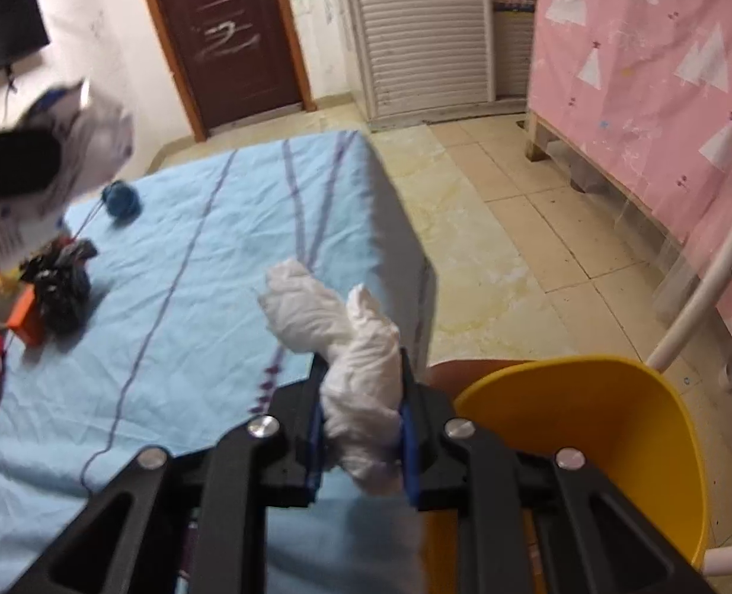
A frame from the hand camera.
The picture puts the spot at pixel x=398, y=159 at a depth of 1.66 m.
The picture puts the spot at pixel x=656, y=315 at a depth of 0.90 m.
The picture puts the spot at pixel x=104, y=473 at a depth of 0.12 m.
